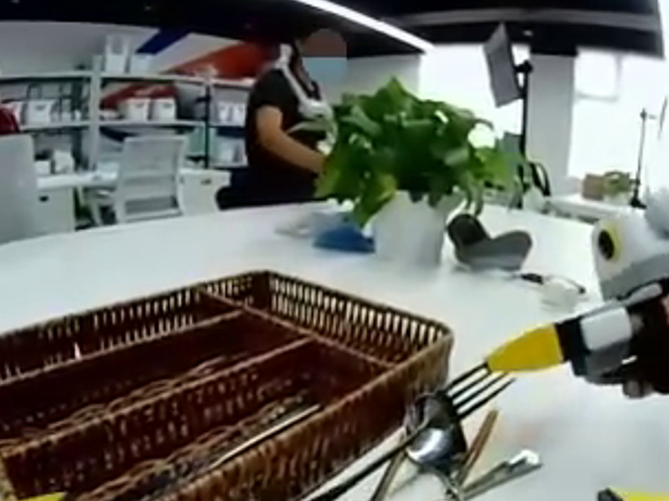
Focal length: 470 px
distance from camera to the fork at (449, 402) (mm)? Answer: Depth: 304 mm.
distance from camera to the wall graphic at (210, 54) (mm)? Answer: Depth: 4258 mm.
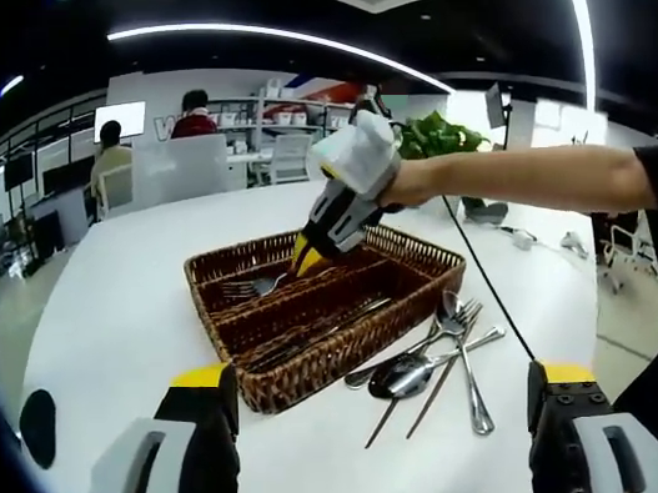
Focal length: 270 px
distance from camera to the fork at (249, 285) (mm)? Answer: Depth: 334 mm.
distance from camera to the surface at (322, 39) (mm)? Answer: Depth: 2910 mm.
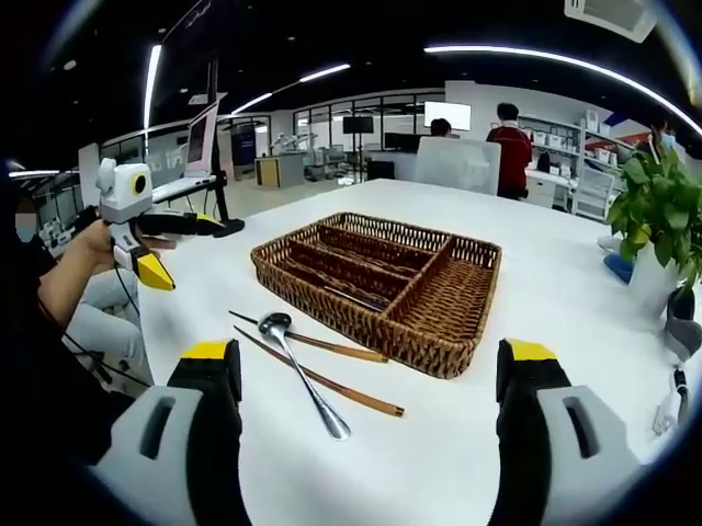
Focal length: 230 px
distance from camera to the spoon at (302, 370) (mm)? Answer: Depth: 212 mm.
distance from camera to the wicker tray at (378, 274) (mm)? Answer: Depth: 313 mm.
